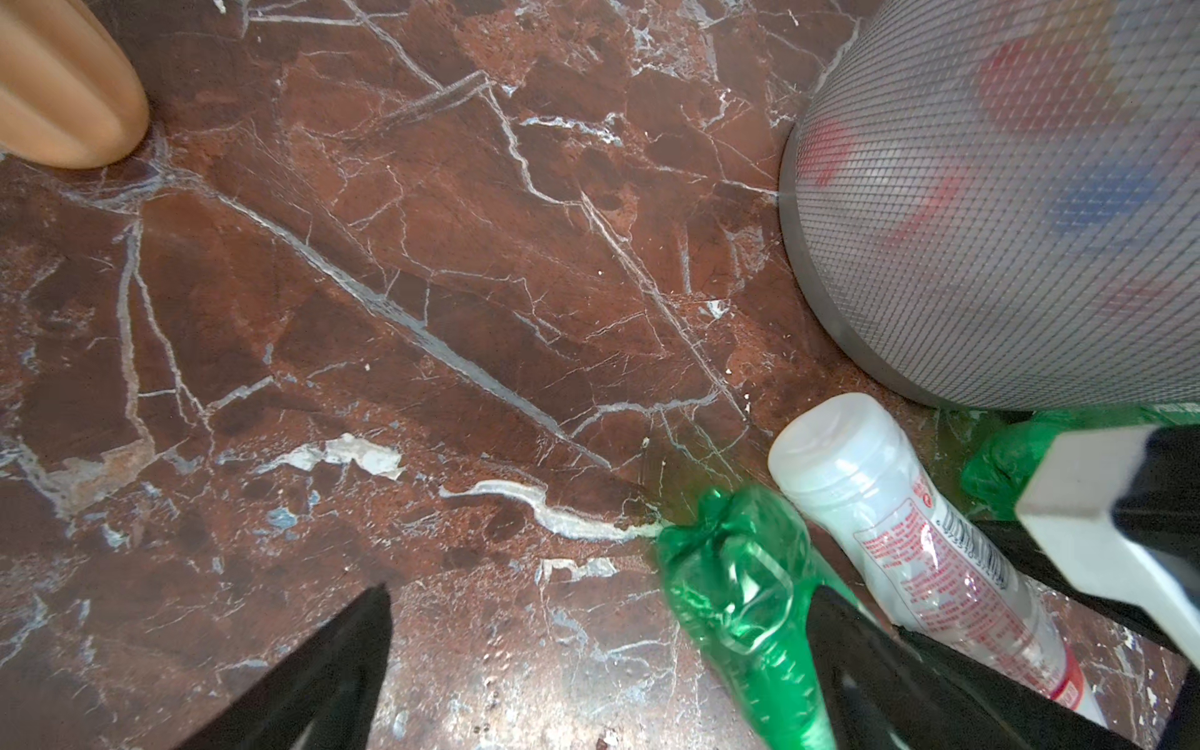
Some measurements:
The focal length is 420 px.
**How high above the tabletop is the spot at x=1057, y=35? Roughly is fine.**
13 centimetres

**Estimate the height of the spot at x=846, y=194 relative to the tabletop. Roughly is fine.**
5 centimetres

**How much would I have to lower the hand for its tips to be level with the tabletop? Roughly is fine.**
10 centimetres

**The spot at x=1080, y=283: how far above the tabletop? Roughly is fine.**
10 centimetres

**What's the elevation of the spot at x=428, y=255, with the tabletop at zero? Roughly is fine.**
0 centimetres

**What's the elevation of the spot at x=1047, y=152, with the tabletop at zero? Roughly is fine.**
11 centimetres

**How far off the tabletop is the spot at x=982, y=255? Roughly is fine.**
8 centimetres

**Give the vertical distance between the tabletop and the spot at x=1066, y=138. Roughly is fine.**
12 centimetres

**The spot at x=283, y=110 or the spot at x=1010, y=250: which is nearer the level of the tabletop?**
the spot at x=283, y=110

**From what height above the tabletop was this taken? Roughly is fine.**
20 centimetres

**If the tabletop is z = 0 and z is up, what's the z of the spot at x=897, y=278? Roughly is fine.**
5 centimetres

